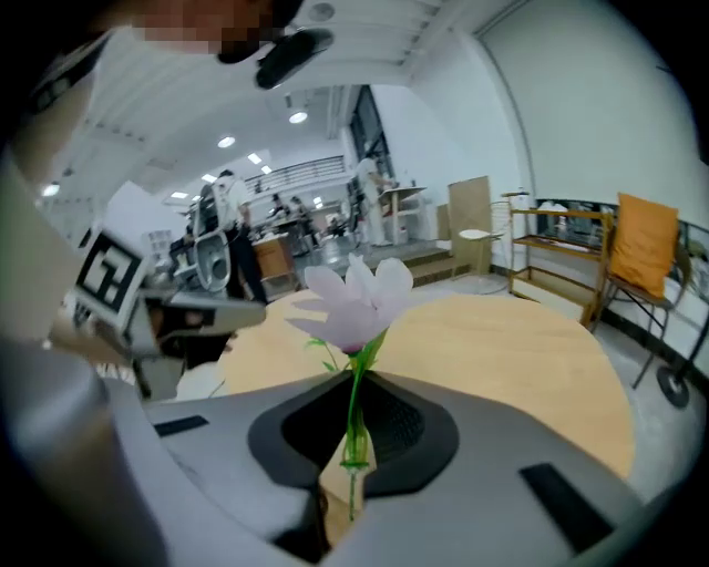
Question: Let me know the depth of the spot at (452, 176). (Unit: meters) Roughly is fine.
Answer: 1.61 meters

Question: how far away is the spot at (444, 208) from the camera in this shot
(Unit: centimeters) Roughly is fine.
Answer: 193 centimeters

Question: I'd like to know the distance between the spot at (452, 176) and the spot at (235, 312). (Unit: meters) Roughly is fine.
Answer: 2.36 meters

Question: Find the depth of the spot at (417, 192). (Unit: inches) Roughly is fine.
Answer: 80 inches

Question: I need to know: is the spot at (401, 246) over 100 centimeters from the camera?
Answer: yes

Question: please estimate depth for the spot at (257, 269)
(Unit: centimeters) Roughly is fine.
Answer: 149 centimeters

